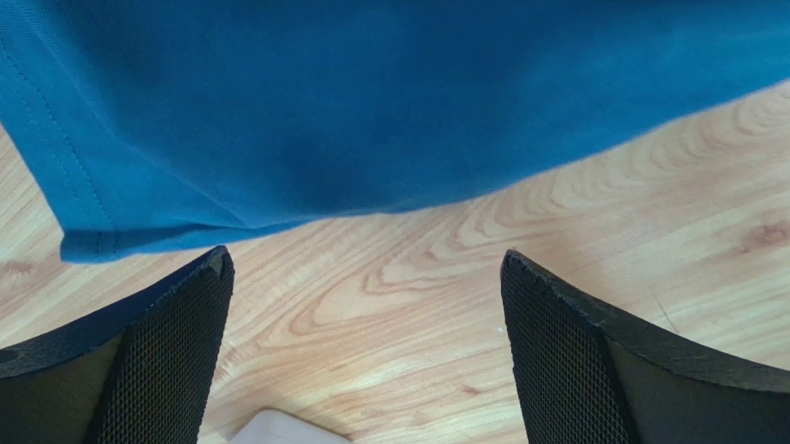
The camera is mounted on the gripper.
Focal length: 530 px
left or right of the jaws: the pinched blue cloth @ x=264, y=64 left
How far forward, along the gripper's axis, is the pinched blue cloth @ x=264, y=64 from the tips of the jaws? 3.6 centimetres
